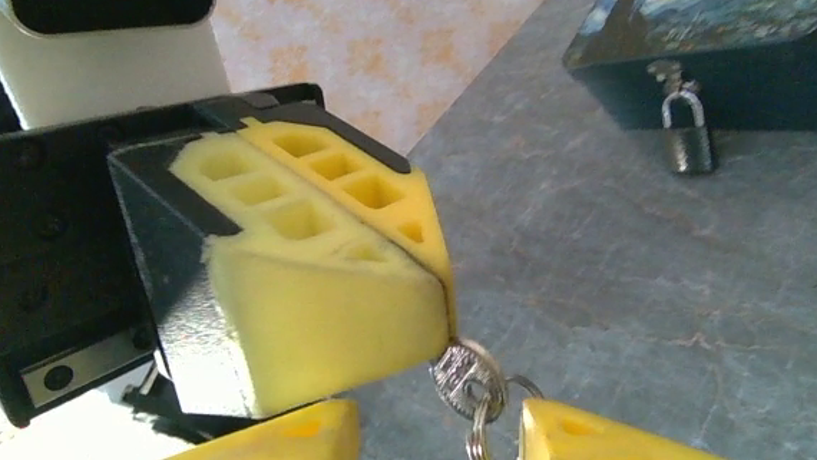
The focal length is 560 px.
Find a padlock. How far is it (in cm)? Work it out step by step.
Position in the image: (688, 144)
Edge pixels: (678, 90), (695, 174)
Apparent size = sqrt((695 - 678)^2 + (174 - 90)^2) = 86 px
Physical size ≈ 5.3 cm
Distance = focal length * physical size / apparent size = 560 * 5.3 / 86 = 34.5 cm
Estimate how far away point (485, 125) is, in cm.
58.3
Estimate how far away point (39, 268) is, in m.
0.117
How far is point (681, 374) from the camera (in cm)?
28.8
